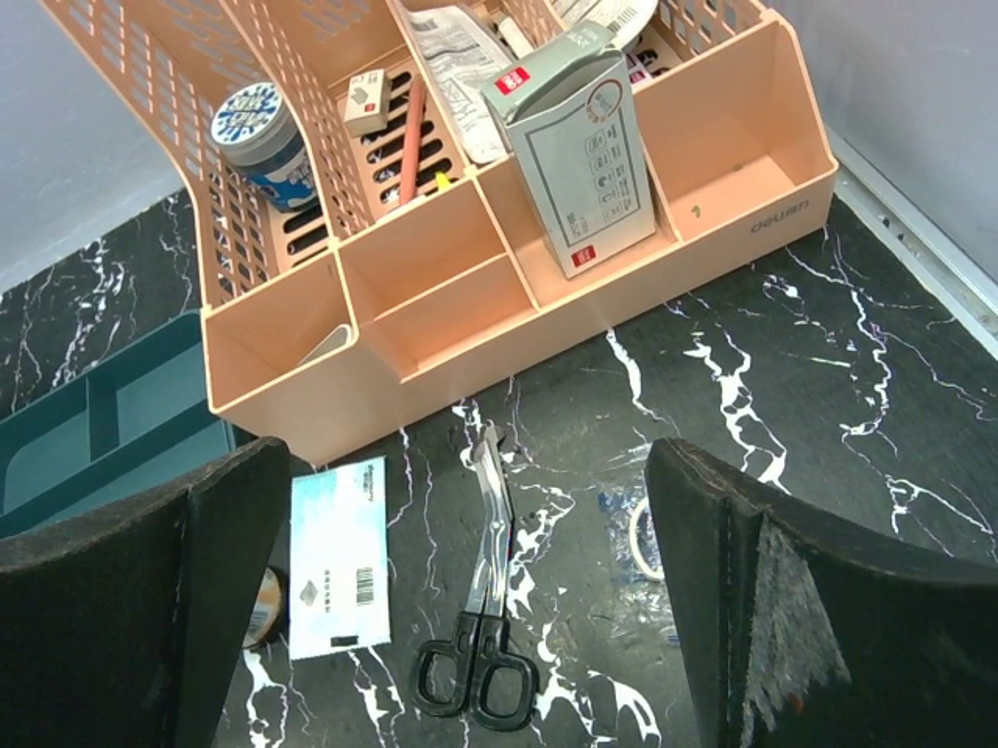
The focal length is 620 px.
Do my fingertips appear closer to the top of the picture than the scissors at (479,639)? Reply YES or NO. YES
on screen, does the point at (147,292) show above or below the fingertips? above
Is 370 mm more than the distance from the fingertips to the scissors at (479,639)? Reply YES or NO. YES
